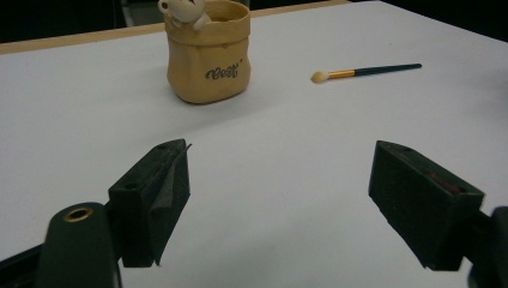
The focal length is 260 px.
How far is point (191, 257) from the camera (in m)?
0.151
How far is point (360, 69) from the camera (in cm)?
32.7
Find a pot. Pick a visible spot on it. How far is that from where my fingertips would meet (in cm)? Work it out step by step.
Where the fingertips would meet: pixel (276, 161), depth ≈ 11.4 cm
Pot: pixel (210, 51), depth ≈ 22.6 cm
Ahead = object depth - fingertip depth = 22.6 - 11.4 = 11.2 cm
Right of the fingertips ≈ -4.8 cm
Down from the fingertips ≈ -8.8 cm
Straight-line distance = sqrt(ahead^2 + right^2 + down^2) = sqrt(11.2^2 + (-4.8)^2 + (-8.8)^2) = 15.0 cm
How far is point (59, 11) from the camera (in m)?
1.300
